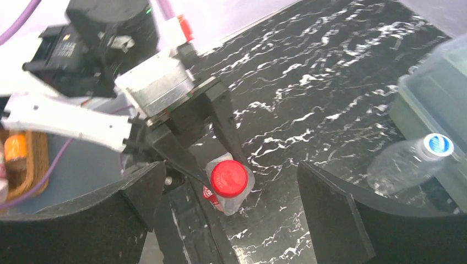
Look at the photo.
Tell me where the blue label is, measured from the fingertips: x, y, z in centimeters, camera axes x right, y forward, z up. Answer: (25.8, 14.6, 0.8)
